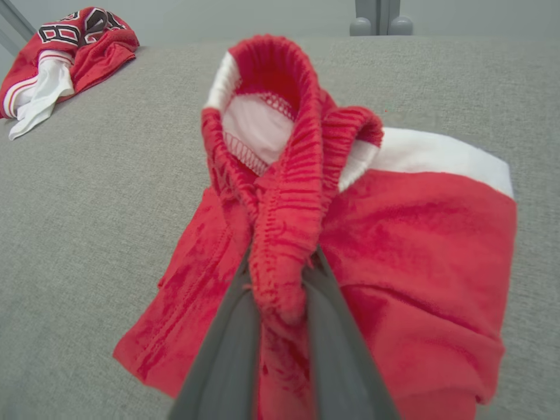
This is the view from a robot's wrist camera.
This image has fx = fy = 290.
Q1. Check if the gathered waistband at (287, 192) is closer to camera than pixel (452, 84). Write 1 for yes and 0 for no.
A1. 1

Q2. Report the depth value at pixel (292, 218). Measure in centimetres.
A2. about 8.2 centimetres

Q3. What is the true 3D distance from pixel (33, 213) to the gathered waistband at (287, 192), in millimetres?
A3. about 295 millimetres

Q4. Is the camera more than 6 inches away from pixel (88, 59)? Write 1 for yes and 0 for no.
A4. 1

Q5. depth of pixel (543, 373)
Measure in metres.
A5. about 0.121 metres

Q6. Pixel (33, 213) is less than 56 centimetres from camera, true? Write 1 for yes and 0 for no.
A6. 1

